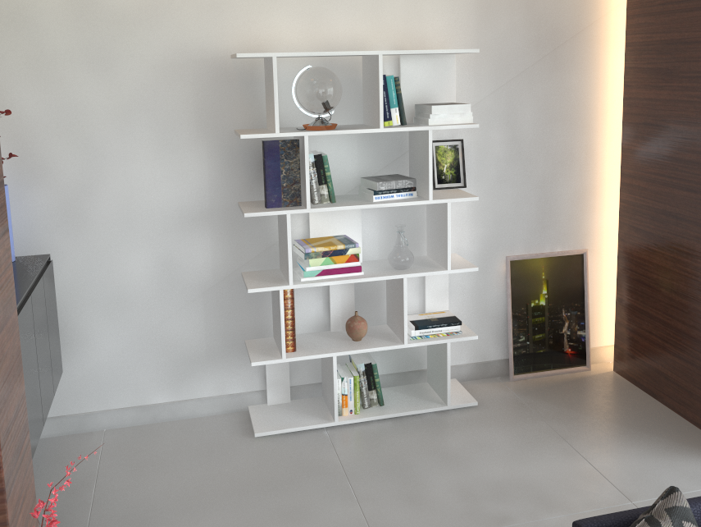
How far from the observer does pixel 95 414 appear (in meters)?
3.67

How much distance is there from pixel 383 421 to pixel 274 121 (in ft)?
5.20

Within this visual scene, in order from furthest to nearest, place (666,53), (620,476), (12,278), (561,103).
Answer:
(561,103)
(666,53)
(620,476)
(12,278)

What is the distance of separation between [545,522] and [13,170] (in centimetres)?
272

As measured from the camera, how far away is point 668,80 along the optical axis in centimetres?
345

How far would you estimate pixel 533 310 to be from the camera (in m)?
4.10

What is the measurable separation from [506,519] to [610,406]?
1164mm

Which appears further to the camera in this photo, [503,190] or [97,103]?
[503,190]

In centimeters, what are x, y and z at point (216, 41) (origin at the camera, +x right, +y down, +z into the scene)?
(-64, -105, 336)

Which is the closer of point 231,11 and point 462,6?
point 231,11

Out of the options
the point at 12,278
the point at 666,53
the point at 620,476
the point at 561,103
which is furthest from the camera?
the point at 561,103

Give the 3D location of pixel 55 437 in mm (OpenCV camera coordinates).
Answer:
(-1441, 840, 3649)

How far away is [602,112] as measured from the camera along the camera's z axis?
12.9 ft

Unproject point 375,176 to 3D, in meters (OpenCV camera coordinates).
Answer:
(0.13, -0.44, 3.63)

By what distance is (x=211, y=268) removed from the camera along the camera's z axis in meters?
3.63

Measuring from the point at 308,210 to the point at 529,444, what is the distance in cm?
149

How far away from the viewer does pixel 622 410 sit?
3.77 metres

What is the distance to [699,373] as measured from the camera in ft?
11.5

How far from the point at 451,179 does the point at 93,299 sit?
6.20 feet

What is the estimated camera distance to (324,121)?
11.0ft

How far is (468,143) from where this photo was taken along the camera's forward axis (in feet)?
12.5

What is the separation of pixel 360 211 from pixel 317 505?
1.41 meters

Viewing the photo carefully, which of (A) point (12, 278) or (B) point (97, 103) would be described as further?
(B) point (97, 103)
